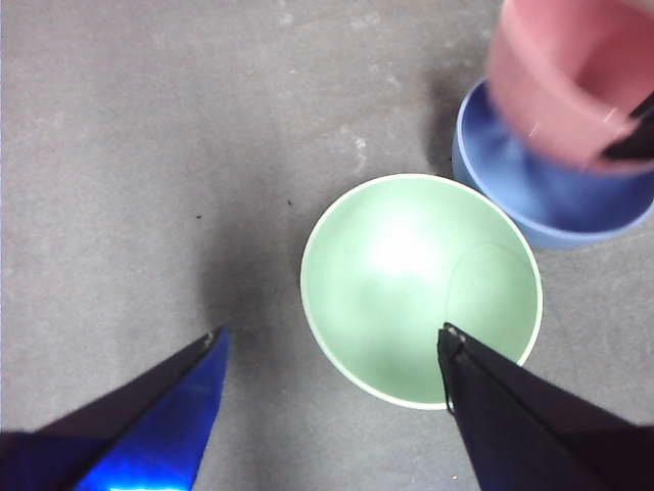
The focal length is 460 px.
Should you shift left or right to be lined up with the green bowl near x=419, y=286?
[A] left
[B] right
B
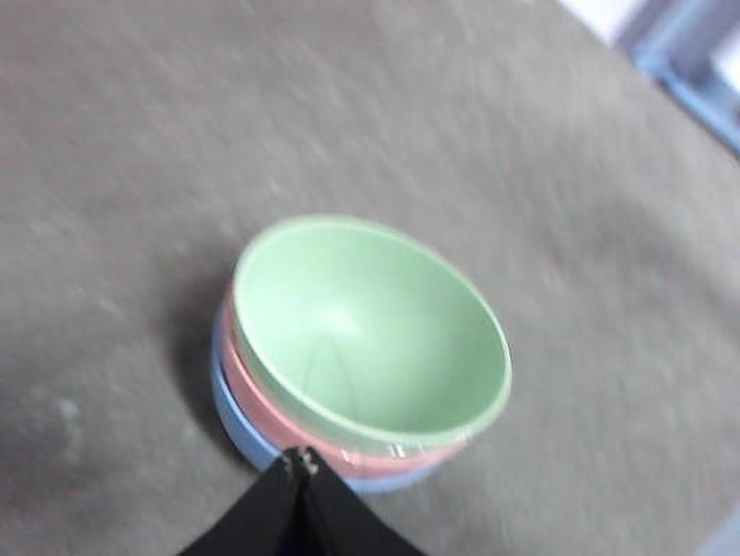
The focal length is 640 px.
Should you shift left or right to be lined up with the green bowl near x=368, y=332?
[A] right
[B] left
A
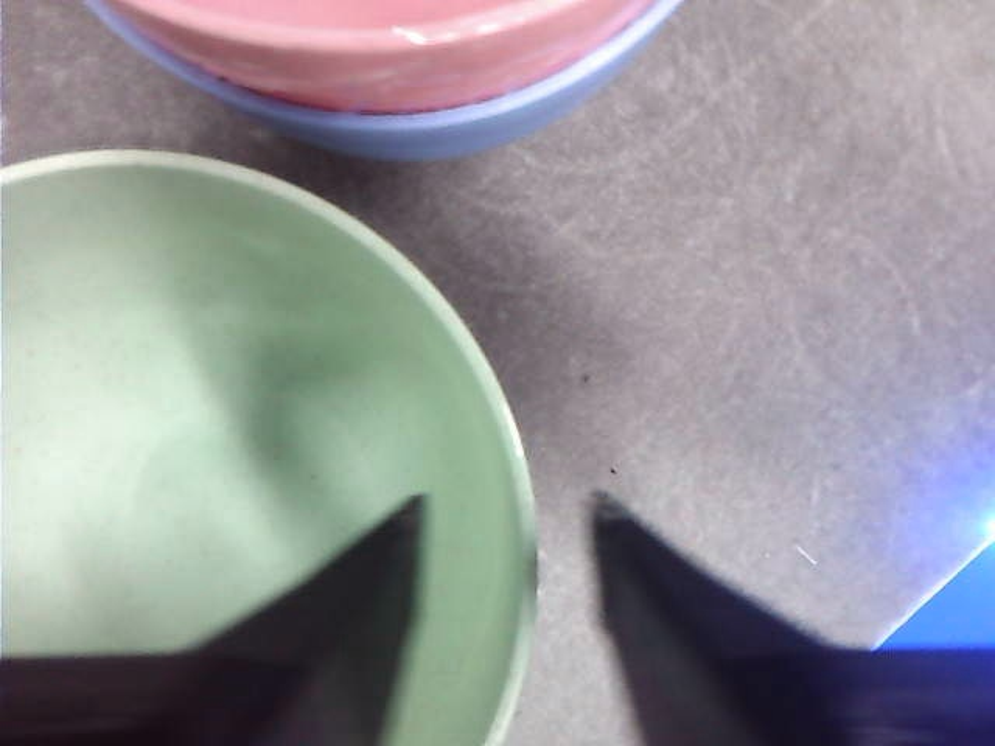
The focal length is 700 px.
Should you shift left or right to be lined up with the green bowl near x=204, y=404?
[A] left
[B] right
A
